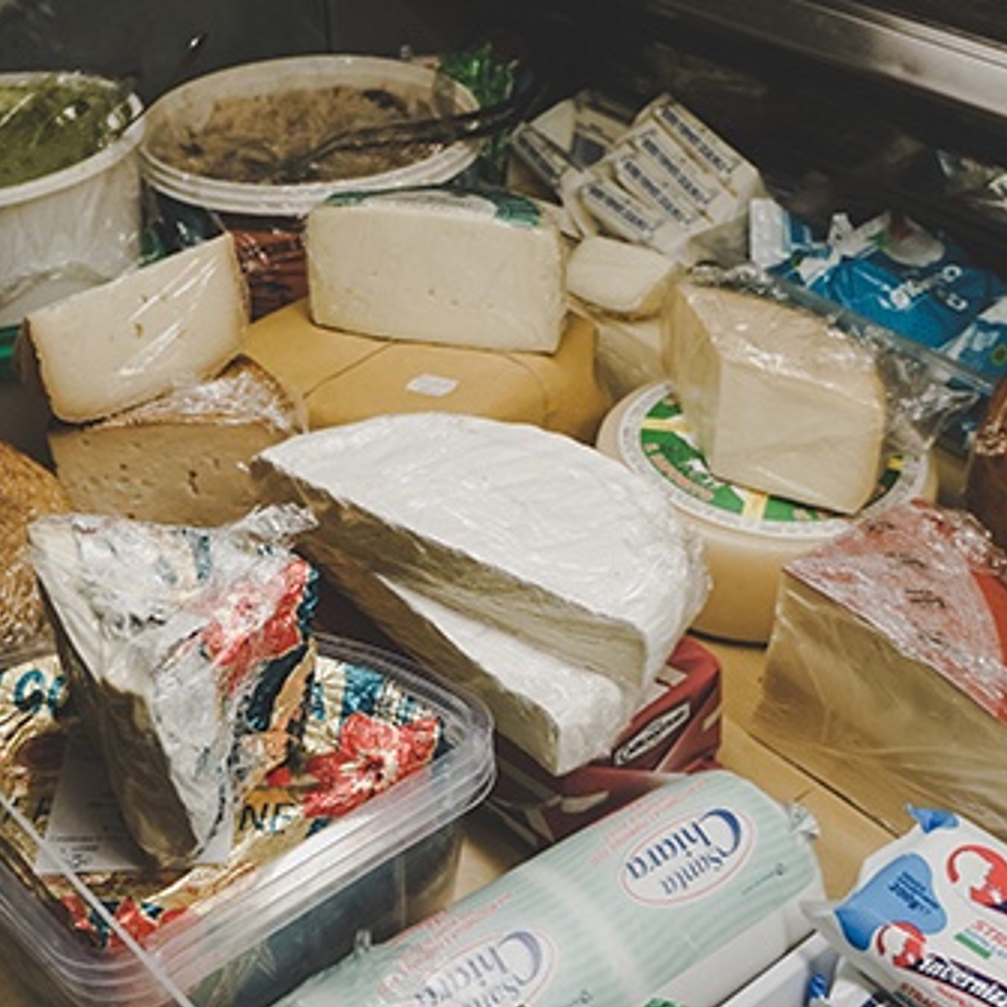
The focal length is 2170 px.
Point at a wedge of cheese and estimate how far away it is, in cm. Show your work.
Position in the image: (507, 531)
Endpoints: (274, 448), (699, 603)
Apparent span = √((699 - 274)² + (603 - 448)²) = 452 px
Real span ≈ 21.4 cm
Depth = focal length · real span / apparent span = 2170 · 21.4 / 452 = 102.7 cm
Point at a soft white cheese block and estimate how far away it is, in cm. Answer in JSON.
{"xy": [463, 981], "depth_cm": 89.5}
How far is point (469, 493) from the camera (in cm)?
103.8
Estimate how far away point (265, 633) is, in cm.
86.6
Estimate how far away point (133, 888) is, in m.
0.877
